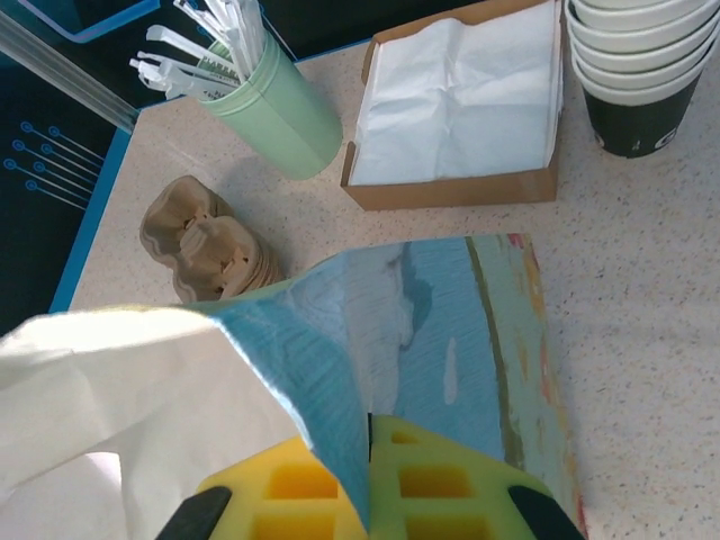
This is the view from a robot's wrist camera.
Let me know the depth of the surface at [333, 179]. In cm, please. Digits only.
55.1
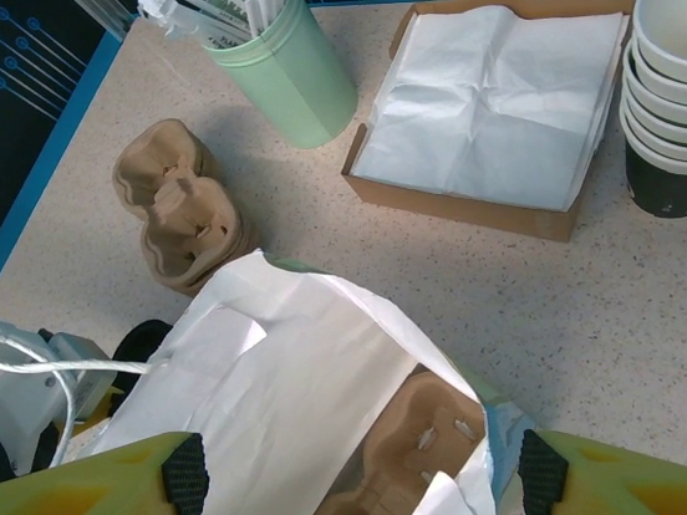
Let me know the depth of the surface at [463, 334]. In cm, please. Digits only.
41.9
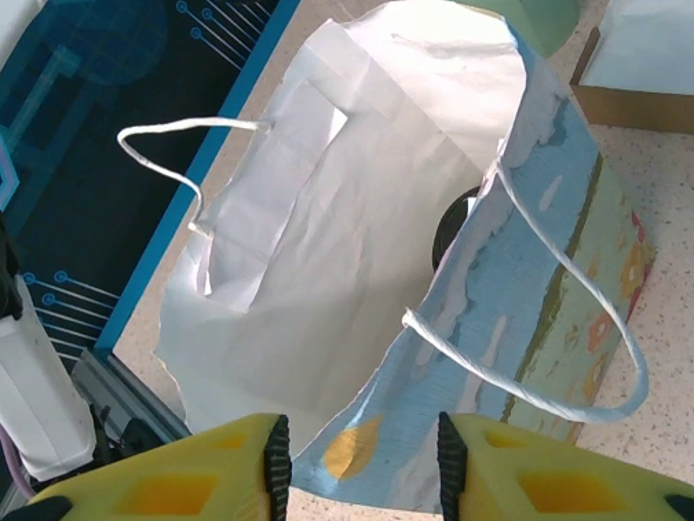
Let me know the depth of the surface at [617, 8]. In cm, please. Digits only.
43.6
